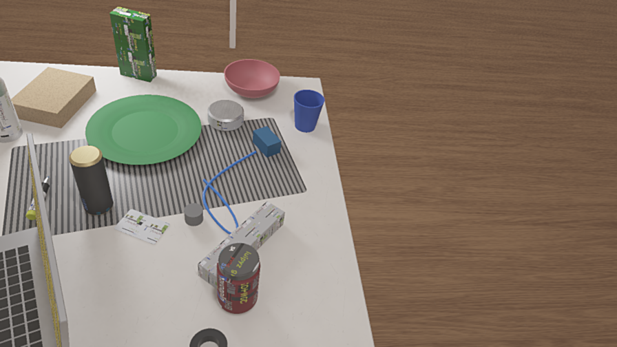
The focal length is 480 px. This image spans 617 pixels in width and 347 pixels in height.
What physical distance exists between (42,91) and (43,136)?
0.376ft

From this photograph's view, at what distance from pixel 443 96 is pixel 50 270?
248.4 centimetres

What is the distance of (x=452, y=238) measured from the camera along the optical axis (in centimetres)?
196.8

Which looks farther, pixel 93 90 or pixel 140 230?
pixel 93 90

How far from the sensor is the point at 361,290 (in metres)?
0.851

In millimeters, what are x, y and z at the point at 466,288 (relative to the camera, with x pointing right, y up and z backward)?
(596, -435, -1796)

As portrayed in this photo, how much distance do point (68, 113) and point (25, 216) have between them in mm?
289

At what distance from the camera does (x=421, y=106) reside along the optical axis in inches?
103.73

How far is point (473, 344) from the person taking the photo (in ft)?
5.360

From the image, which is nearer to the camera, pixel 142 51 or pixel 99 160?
pixel 99 160

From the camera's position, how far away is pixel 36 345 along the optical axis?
0.698 metres

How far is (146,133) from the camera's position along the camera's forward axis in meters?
1.072

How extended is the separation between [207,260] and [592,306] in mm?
1640

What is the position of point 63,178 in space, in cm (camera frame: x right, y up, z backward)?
(-49.0, -1.0, -95.1)

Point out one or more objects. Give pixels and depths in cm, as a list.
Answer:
- cylinder [193,214]: 89.3 cm
- card [142,226]: 88.9 cm
- box [54,97]: 106.2 cm
- block [266,141]: 105.6 cm

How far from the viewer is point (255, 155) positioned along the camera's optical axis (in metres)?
1.069

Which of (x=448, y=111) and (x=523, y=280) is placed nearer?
(x=523, y=280)

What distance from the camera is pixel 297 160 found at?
1.076 meters
